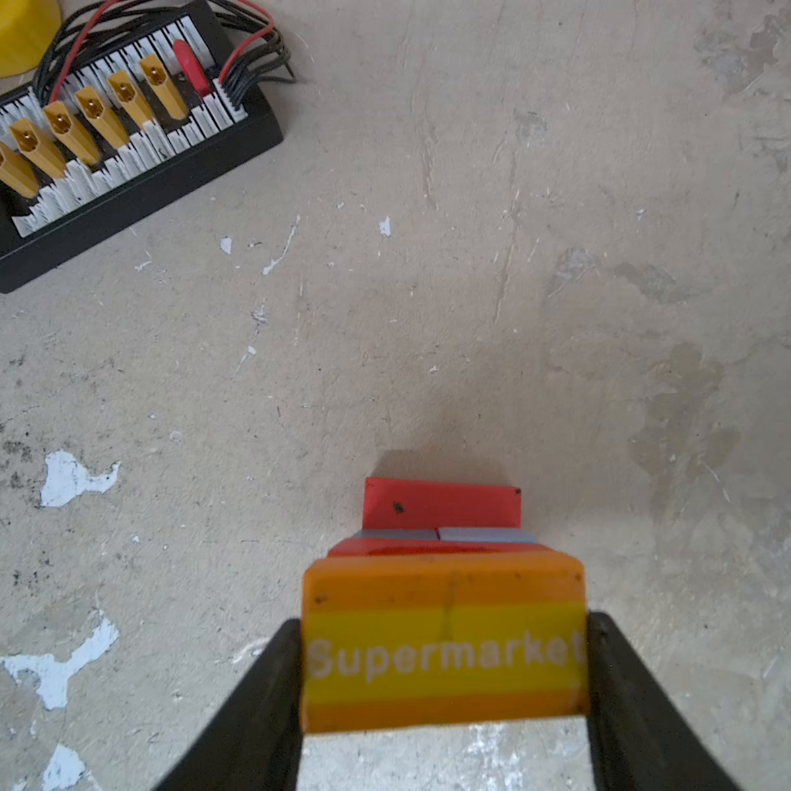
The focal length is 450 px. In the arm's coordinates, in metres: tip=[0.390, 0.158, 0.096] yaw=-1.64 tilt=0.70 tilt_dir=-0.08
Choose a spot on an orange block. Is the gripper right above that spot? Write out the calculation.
Orange block: at (444, 590)
Spot straight below the gripper: (431, 646)
Offset right in the picture ≈ 0.002 m
Offset up in the picture ≈ 0.012 m
Picture right, in the arm's axes = (cos(yaw), sin(yaw)) = (cos(-1.64), sin(-1.64)) = (-0.069, -0.998)
Picture up, in the arm's axes = (-sin(yaw), cos(yaw)) = (0.998, -0.069)
Move = offset right · picture right + offset up · picture up = 0.002 · (-0.069, -0.998) + 0.012 · (0.998, -0.069) = (0.012, -0.003) m
Target = tip + move = (0.390, 0.158) + (0.012, -0.003) = (0.402, 0.155) m
Distance to move = √(0.012² + (-0.003)²) = 0.012 m
Lined up (within 0.02 m)? 0.012 < 0.02, so yes
